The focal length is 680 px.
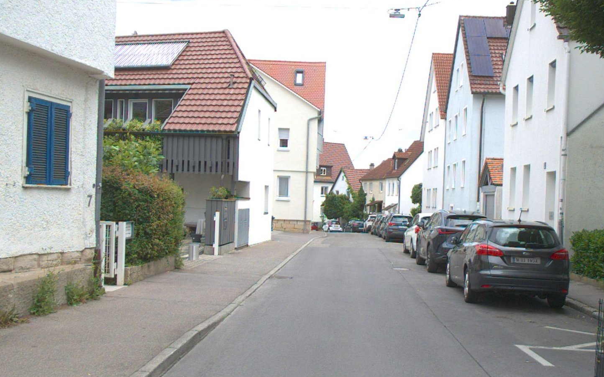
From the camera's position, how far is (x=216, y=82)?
83.1ft

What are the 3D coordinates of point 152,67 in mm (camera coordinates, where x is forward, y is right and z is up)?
(26935, -5867, 4544)

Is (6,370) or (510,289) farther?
(510,289)

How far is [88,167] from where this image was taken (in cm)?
1005

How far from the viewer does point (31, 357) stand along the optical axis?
6.16m

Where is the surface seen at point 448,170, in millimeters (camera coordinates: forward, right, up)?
(42643, 9304, 1070)

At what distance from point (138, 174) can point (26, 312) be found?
5.70 metres

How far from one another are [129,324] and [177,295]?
10.9ft

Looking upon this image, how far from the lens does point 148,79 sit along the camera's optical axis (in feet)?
87.7

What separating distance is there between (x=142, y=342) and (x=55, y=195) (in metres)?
3.19

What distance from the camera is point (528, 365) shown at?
22.4 ft

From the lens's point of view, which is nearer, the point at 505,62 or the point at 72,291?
the point at 72,291

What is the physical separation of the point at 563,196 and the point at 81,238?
1134cm

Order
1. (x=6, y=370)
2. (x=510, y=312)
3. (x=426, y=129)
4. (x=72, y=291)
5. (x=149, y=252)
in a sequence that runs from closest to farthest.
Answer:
(x=6, y=370)
(x=72, y=291)
(x=510, y=312)
(x=149, y=252)
(x=426, y=129)

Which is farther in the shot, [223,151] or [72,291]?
[223,151]

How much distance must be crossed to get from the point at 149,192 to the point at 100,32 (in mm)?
3870

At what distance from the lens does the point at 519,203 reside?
2024 centimetres

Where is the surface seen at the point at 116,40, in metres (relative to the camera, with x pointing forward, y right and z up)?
(10.19, -2.76, 2.09)

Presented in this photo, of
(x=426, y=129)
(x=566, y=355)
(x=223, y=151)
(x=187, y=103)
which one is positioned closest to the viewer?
(x=566, y=355)

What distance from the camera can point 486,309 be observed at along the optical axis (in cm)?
1122

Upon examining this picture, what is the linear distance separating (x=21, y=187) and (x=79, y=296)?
1676 mm

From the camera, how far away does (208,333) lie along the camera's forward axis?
8.04 metres

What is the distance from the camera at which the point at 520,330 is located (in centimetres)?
909
